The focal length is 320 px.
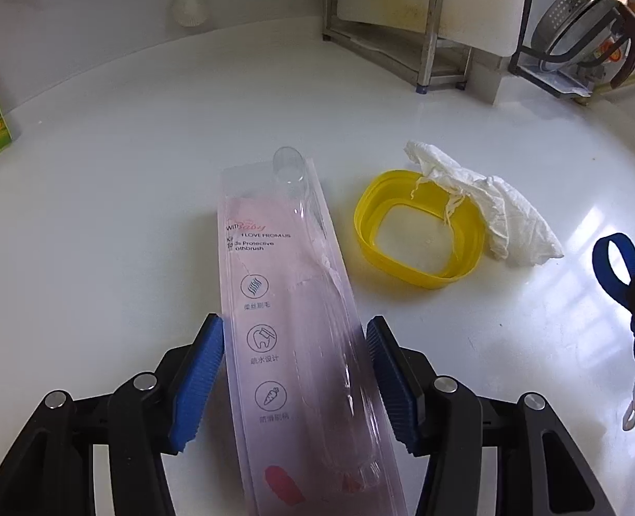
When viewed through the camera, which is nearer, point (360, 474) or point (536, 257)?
point (360, 474)

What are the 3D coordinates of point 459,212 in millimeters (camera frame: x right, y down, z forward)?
(83, -25, 170)

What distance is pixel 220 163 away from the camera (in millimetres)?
217

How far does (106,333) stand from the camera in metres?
0.14

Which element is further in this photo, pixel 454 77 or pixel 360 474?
pixel 454 77

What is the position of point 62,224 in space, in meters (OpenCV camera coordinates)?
(-0.188, -0.022, 0.179)

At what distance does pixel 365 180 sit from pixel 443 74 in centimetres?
20.7

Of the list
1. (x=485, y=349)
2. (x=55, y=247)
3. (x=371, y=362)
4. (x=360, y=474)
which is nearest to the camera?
(x=360, y=474)

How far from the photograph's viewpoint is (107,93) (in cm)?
31.0

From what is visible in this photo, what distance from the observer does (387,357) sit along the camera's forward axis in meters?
0.10

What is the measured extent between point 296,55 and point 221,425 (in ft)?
1.36

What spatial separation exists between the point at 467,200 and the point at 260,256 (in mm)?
116

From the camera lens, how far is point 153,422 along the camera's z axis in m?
0.06

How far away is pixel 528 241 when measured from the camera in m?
0.14

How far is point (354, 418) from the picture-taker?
4.21 inches

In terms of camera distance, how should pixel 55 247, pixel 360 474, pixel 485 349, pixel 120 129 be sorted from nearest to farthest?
pixel 360 474, pixel 485 349, pixel 55 247, pixel 120 129

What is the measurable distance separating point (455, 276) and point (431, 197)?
5.5 centimetres

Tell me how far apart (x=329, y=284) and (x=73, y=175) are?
9.66 inches

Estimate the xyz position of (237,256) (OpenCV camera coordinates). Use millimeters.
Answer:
(-36, -1, 139)

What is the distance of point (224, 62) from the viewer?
34.7 cm

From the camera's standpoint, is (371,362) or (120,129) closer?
(371,362)

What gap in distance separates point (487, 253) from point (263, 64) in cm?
33.2

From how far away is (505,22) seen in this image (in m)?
0.18
